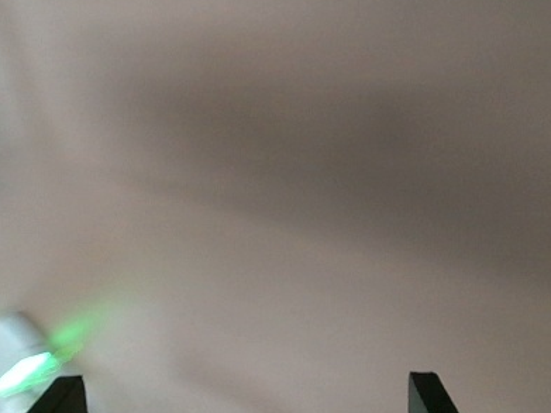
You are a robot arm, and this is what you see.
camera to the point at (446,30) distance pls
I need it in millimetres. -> 305 mm
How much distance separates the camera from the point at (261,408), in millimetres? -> 632 mm
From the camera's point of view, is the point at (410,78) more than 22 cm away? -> yes
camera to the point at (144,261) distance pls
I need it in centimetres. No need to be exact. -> 64 cm
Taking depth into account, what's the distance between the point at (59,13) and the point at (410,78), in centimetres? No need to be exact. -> 35 cm
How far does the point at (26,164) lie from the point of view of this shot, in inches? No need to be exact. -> 28 in
